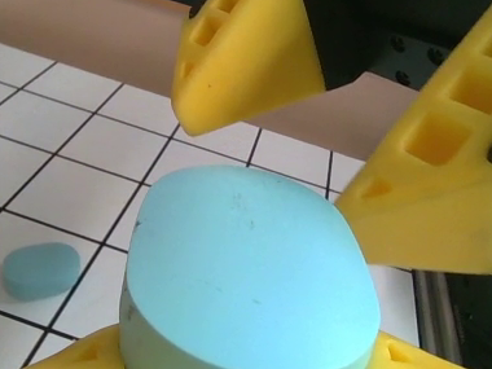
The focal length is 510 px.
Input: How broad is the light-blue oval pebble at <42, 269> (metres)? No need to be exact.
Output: Roughly 0.06 metres.
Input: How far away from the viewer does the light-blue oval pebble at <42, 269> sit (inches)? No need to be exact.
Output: Its depth is about 16 inches.
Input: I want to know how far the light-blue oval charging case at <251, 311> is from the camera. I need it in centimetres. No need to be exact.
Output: The depth is 7 centimetres.
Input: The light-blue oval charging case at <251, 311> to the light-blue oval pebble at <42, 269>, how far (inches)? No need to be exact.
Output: approx 15 inches
